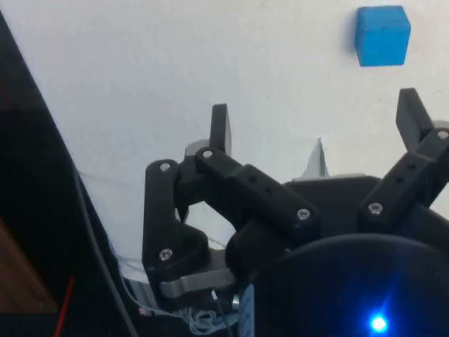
The blue cube at pixel [382, 35] has a width of 6 centimeters.
Measured from the camera, the blue cube at pixel [382, 35] is 53 centimeters away.
